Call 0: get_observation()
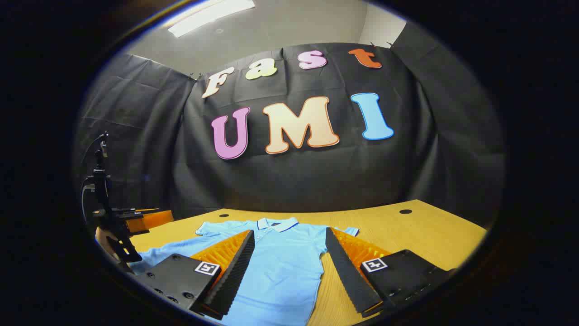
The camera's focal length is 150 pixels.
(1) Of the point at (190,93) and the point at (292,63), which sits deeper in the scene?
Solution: point at (190,93)
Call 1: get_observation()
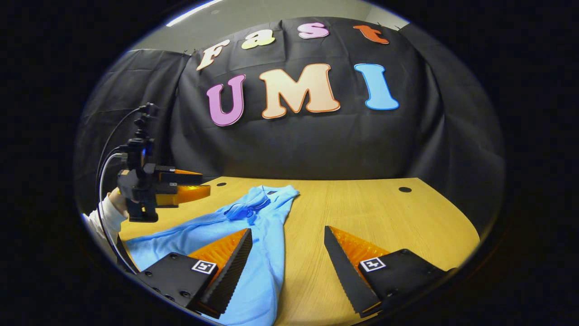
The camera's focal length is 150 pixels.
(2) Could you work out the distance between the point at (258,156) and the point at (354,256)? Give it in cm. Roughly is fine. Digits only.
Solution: 69
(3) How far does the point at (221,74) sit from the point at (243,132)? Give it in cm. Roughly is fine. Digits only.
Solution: 47
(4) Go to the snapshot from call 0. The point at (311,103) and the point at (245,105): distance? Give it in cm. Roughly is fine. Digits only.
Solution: 40
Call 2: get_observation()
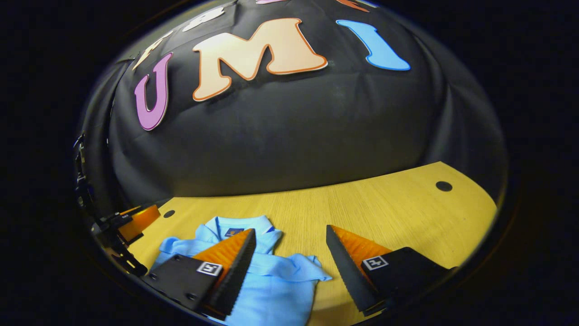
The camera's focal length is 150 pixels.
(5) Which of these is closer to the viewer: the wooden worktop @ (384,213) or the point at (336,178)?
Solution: wooden worktop @ (384,213)
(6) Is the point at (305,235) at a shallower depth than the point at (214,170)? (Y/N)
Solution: Y
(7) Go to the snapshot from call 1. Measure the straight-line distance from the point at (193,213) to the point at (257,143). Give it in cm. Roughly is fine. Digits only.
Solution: 48
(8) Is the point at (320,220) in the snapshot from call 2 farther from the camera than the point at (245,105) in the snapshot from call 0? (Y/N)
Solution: N
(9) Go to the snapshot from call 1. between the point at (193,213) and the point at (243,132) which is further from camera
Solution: point at (243,132)
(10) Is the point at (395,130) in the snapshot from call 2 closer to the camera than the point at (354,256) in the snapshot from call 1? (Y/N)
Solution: N
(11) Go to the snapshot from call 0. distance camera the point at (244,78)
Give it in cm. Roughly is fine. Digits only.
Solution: 79
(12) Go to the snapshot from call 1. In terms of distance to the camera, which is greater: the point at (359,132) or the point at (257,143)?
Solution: point at (257,143)
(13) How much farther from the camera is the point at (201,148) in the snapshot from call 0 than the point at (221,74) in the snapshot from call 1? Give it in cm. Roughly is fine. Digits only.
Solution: 17
